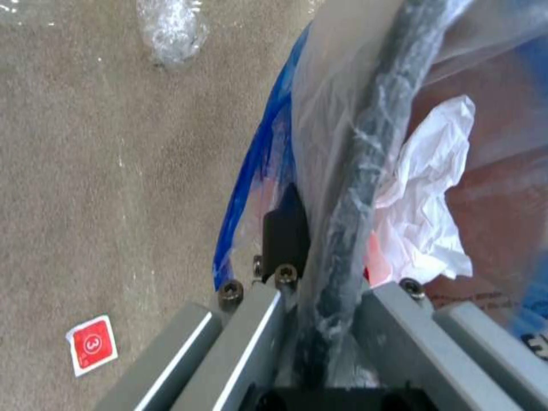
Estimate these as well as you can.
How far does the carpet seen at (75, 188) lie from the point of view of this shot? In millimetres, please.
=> Close to 354 millimetres.
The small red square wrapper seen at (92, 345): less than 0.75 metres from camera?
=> Yes.
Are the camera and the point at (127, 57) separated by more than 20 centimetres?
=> Yes.
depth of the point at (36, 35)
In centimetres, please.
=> Approximately 33 centimetres.
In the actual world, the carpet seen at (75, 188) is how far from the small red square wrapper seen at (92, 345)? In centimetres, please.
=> About 16 centimetres, straight-line.
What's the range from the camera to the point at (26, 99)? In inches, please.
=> Estimated at 13 inches.
